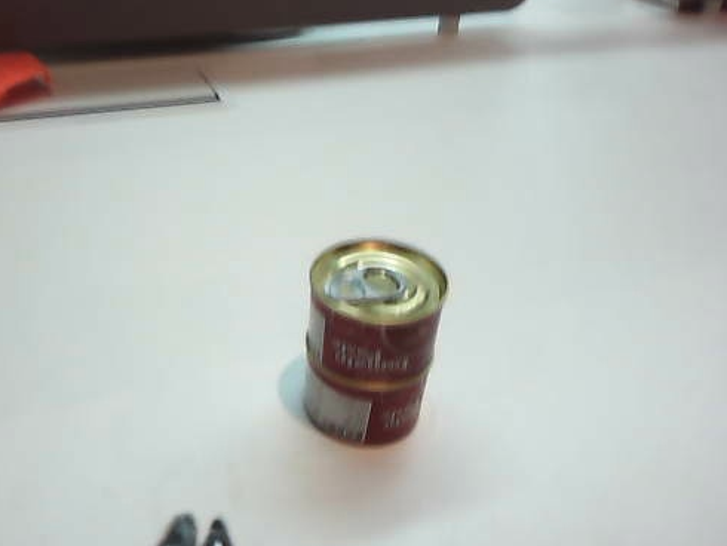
The can near (379, 291) is roughly 48 millimetres across.
